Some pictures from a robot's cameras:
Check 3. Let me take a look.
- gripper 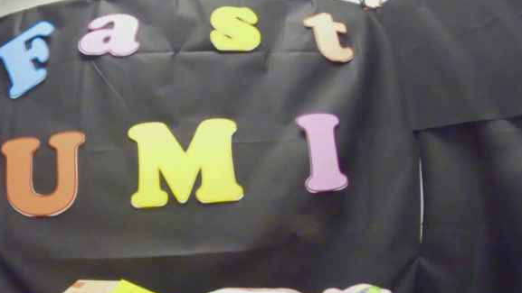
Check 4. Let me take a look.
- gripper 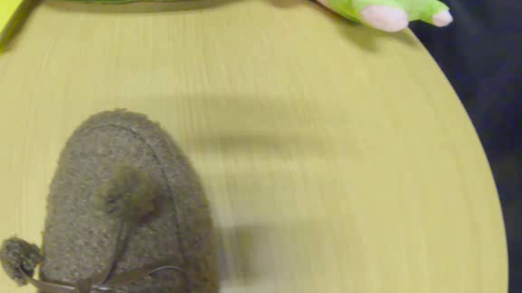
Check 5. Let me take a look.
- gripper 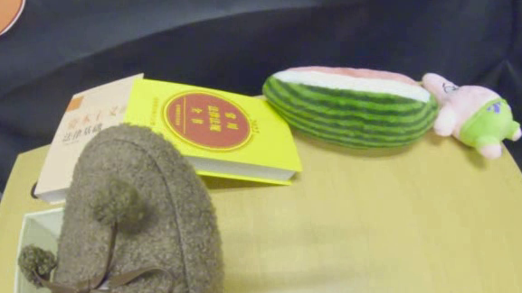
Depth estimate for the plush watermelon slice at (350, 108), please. ~0.410 m
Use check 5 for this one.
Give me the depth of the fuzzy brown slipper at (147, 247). ~0.105 m
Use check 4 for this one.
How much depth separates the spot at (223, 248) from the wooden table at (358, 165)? ~0.058 m
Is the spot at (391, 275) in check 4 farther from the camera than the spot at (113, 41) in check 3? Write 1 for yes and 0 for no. 0
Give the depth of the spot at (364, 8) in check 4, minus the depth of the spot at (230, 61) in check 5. -0.386 m
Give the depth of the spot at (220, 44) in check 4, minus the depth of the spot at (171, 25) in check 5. -0.277 m
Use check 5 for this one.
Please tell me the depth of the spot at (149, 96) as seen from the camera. ~0.424 m
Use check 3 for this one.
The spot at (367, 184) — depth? ~0.981 m
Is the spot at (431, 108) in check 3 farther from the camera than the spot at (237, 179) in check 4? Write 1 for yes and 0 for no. 1
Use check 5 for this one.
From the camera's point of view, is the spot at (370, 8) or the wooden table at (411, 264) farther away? the spot at (370, 8)
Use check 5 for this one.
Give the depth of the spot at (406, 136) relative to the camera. ~0.429 m
